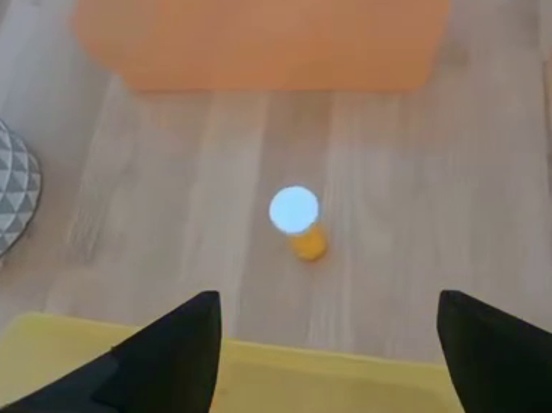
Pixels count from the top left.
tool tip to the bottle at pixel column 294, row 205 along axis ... 14.1 centimeters
